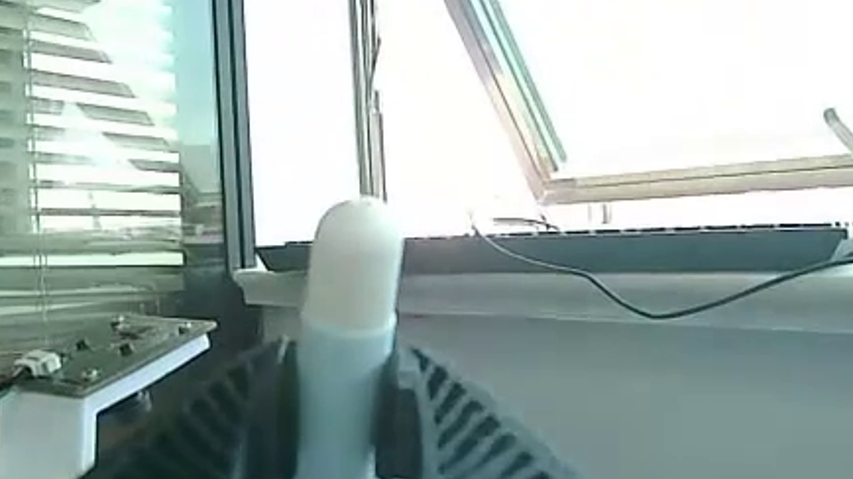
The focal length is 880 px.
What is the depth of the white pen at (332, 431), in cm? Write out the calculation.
Physical size ≈ 1.1 cm
Edges: (295, 426), (375, 438)
Apparent size = √((375 − 295)² + (438 − 426)²) = 81 px
Distance from the camera = focal length × physical size ÷ apparent size = 880 × 1.1 ÷ 81 = 12.0 cm
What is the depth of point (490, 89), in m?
1.042
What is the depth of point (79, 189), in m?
0.744
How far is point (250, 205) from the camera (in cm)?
81.8
